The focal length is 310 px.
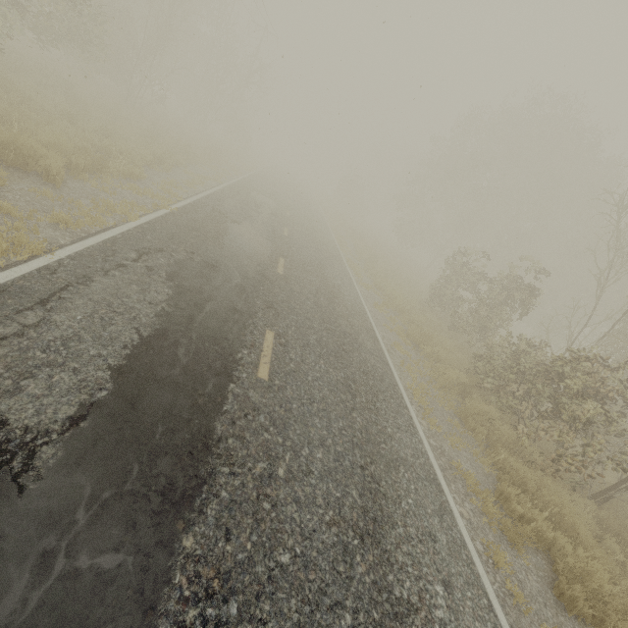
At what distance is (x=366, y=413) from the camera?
5812 millimetres

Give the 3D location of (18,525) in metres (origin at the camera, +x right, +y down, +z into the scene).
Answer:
(-2.10, 1.50, 2.23)

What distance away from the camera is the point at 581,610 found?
4.79 metres

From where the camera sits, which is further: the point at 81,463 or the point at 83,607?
the point at 81,463

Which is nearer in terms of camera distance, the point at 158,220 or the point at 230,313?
the point at 230,313

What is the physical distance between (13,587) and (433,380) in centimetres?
965

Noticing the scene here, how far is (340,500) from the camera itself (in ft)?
12.7

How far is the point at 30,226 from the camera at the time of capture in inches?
215

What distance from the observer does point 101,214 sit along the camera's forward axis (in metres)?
7.10

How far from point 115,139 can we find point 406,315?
13097 millimetres

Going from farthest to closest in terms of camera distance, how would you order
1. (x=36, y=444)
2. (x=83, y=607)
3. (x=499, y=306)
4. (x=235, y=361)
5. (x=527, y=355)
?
1. (x=499, y=306)
2. (x=527, y=355)
3. (x=235, y=361)
4. (x=36, y=444)
5. (x=83, y=607)

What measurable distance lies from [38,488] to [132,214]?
23.3ft

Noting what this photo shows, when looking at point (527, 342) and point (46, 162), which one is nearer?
point (46, 162)

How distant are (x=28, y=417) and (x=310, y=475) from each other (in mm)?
2962

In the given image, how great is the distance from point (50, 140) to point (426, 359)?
12354 millimetres

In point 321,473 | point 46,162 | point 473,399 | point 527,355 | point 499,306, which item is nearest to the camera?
point 321,473

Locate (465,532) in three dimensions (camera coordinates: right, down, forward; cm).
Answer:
(230, 332, 477)

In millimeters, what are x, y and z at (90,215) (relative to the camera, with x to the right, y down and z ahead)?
(-4677, -2066, 6578)

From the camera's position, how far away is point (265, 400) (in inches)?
180

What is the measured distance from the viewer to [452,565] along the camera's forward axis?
4.07 m
